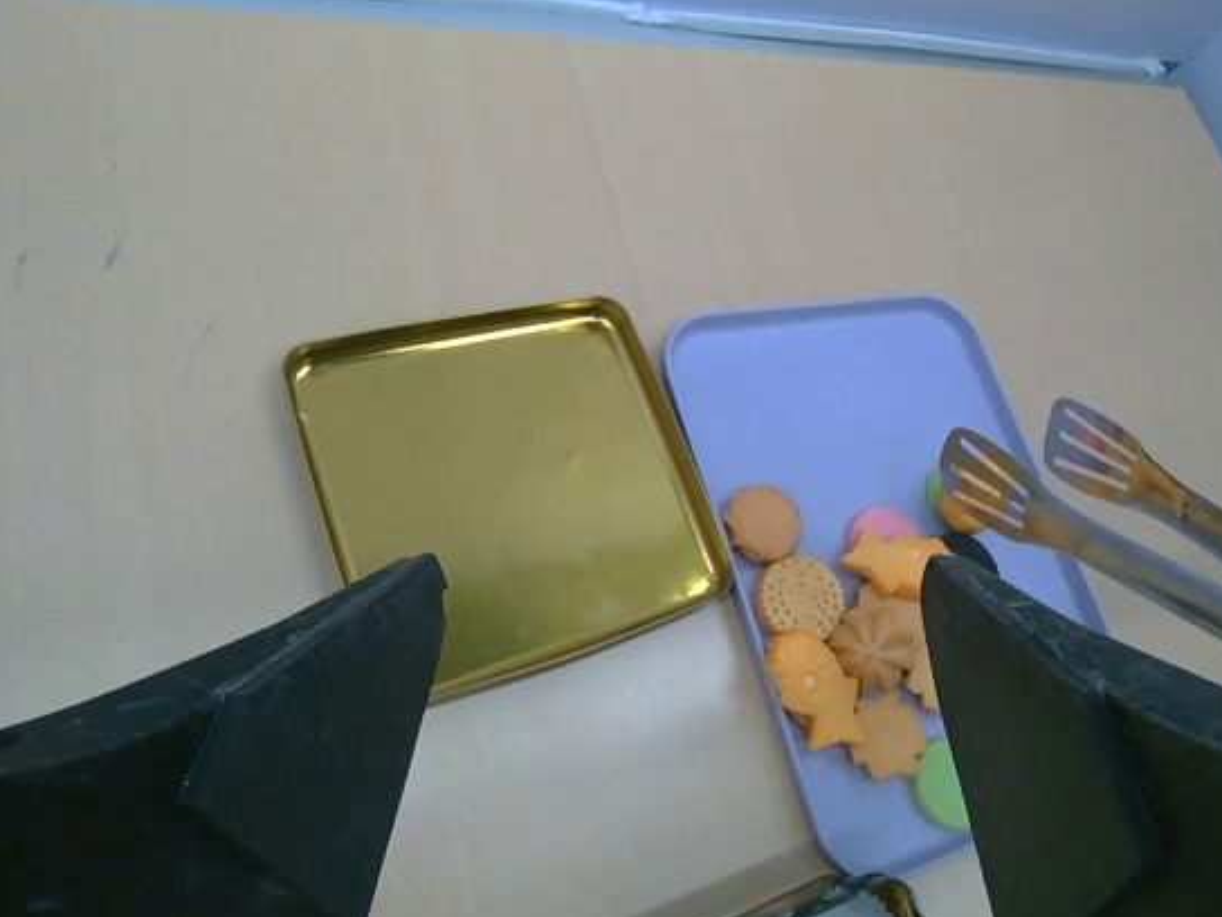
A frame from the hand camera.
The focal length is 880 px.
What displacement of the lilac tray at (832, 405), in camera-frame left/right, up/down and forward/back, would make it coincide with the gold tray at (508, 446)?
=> left 6.6 inches, down 1.0 inches and back 3.2 inches
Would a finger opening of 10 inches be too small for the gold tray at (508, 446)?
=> no
